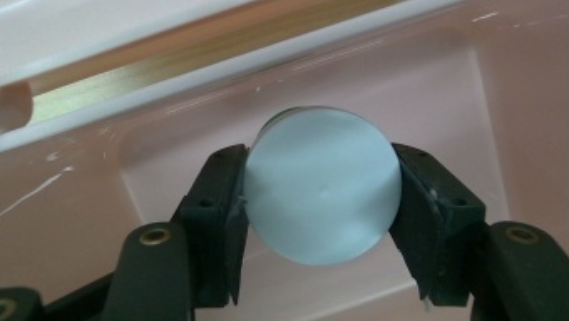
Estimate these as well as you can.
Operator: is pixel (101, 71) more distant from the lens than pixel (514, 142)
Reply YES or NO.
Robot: NO
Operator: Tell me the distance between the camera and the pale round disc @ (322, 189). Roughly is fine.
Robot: Maybe 9 cm.
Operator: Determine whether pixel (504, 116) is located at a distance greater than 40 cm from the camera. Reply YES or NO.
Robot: NO
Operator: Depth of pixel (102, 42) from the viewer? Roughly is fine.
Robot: Maybe 7 cm.
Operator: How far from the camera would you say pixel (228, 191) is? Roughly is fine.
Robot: Looks like 8 cm.
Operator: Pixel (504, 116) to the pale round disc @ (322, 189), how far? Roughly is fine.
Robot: It comes to 16 cm.
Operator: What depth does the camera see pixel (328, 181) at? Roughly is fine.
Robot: Its depth is about 9 cm.
